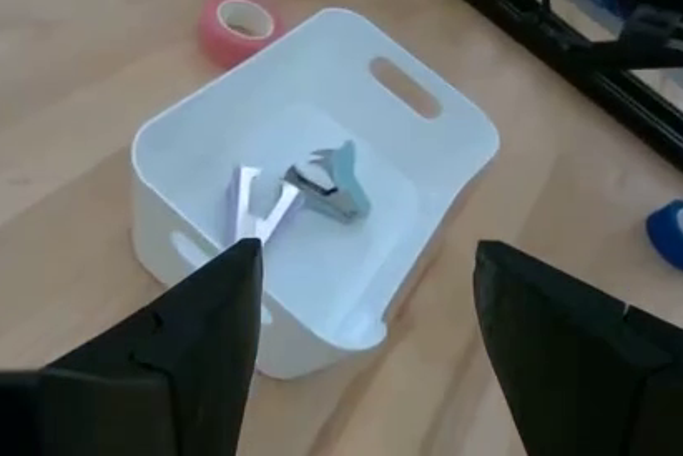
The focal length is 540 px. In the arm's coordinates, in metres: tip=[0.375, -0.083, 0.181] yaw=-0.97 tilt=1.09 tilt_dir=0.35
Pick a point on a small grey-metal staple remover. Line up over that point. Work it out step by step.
Small grey-metal staple remover: pixel (331, 183)
Going straight down, the gripper lands at: (162, 440)
Gap right in the picture ≈ 0.074 m
Gap up in the picture ≈ 0.148 m
Picture right, in the arm's axes = (cos(yaw), sin(yaw)) = (cos(-0.97), sin(-0.97)) = (0.565, -0.825)
Picture up, in the arm's axes = (-sin(yaw), cos(yaw)) = (0.825, 0.565)
Move = gap right × picture right + gap up × picture up = 0.074 × (0.565, -0.825) + 0.148 × (0.825, 0.565) = (0.164, 0.023) m
Goal = tip + move = (0.375, -0.083) + (0.164, 0.023) = (0.539, -0.060) m
Distance to move = √(0.164² + 0.023²) = 0.166 m
Lined up before moving (within 0.02 m)? 0.166 ≥ 0.02, so no
